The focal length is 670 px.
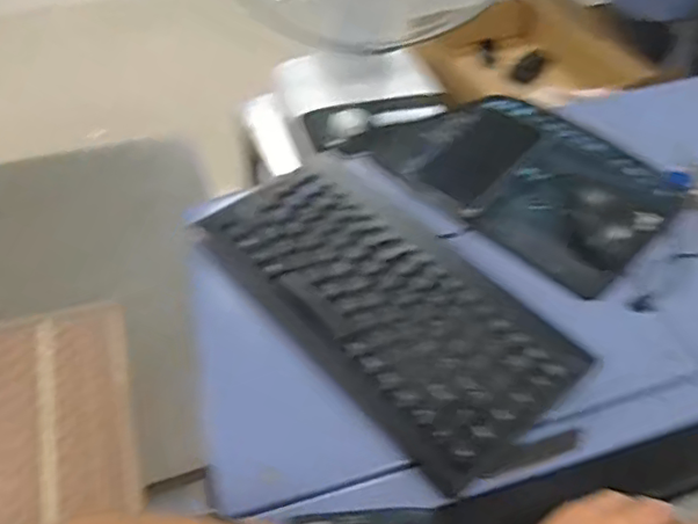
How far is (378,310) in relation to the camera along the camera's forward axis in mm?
489

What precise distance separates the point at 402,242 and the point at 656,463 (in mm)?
234

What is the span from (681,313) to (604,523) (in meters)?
0.244

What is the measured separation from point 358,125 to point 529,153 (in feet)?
1.384

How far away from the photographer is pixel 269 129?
3.804ft

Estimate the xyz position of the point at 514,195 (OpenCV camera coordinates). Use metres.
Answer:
(0.147, -0.059, 0.593)

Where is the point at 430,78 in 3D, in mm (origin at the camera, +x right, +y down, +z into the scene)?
(140, -316, 1147)

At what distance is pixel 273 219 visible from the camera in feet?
1.784

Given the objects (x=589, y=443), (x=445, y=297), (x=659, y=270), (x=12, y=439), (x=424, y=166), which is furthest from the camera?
(x=12, y=439)

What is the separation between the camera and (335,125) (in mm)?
1015

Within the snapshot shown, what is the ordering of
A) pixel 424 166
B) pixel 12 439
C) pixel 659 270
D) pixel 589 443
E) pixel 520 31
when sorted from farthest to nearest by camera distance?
pixel 520 31
pixel 12 439
pixel 424 166
pixel 659 270
pixel 589 443

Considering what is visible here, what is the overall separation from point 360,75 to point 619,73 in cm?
55.3

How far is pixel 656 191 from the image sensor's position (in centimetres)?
64.1

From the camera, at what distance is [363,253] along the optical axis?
0.518 metres

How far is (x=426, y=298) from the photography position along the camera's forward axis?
0.494m

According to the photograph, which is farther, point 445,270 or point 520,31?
point 520,31

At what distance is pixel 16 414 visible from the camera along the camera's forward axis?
73.9 cm

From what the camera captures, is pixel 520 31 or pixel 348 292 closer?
pixel 348 292

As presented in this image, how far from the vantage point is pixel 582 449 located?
43.9cm

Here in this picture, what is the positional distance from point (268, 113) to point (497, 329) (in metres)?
0.781

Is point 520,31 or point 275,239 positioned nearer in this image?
point 275,239

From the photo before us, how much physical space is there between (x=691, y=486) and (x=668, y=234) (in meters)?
0.235

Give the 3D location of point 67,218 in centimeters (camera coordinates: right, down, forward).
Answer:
(-39.5, -6.1, 93.6)
